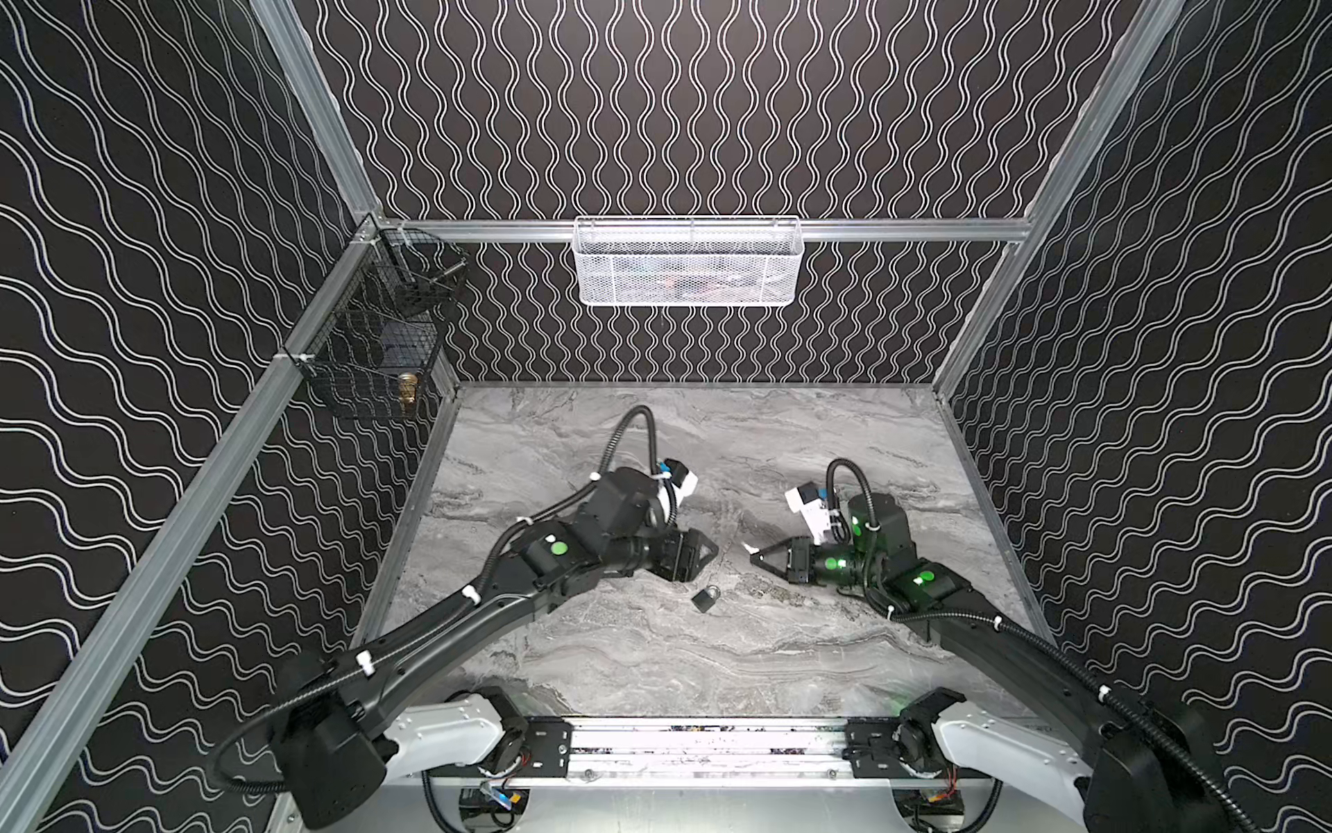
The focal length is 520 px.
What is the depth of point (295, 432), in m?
0.748
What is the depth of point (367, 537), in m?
0.931
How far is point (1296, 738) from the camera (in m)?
0.538
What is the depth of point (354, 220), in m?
0.909
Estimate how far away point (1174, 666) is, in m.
0.670
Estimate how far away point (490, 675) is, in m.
0.829
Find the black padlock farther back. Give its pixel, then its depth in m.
(704, 600), 0.895 m
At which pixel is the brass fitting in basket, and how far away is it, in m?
(407, 380), 0.826 m
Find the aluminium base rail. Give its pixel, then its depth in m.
(602, 751), 0.769 m
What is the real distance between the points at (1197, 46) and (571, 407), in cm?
112.6
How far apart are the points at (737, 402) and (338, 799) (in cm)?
95.8
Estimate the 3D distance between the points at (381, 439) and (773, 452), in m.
0.779
